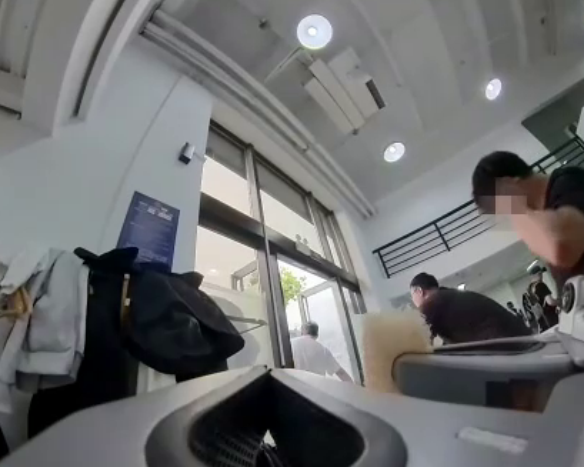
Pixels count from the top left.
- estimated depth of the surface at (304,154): 453 cm
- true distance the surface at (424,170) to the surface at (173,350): 726 cm
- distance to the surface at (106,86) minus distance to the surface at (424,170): -465 cm
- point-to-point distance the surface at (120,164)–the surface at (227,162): 213 cm
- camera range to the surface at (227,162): 312 cm
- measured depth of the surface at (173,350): 43 cm
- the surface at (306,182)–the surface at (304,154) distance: 64 cm
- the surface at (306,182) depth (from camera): 493 cm
